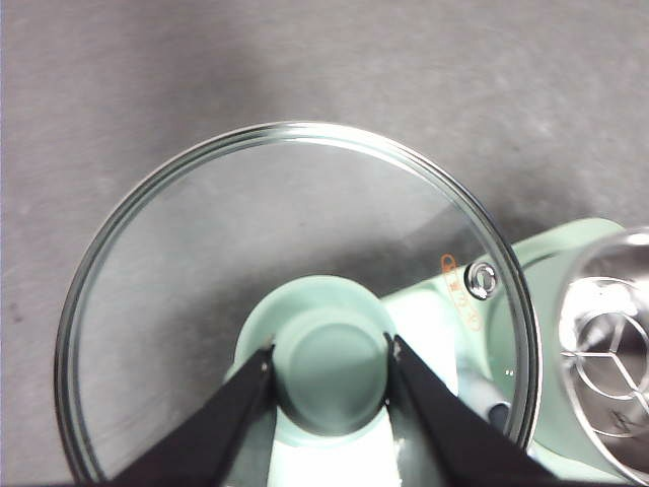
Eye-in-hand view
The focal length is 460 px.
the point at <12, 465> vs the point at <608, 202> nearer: point at <12, 465>
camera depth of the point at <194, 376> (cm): 37
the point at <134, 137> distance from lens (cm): 40
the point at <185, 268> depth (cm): 38
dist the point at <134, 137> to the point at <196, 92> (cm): 7
